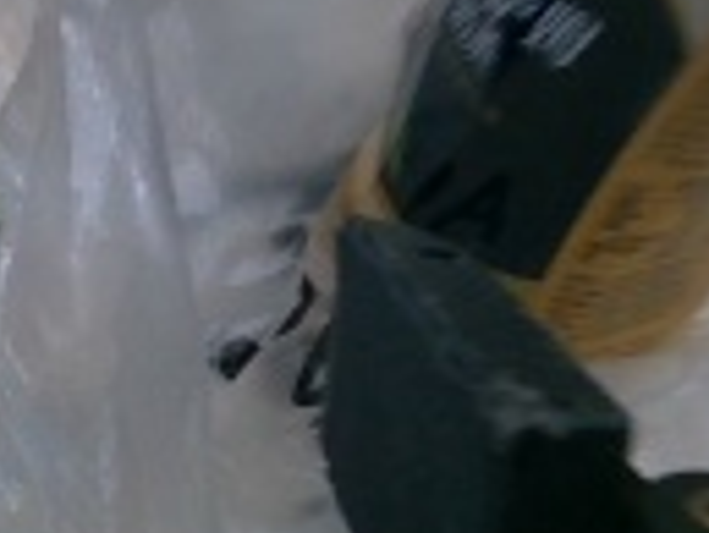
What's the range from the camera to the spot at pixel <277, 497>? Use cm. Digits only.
18.1
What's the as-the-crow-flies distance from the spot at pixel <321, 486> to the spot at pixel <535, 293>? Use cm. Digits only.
4.1
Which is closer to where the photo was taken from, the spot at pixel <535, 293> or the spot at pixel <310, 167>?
spot at pixel <535, 293>
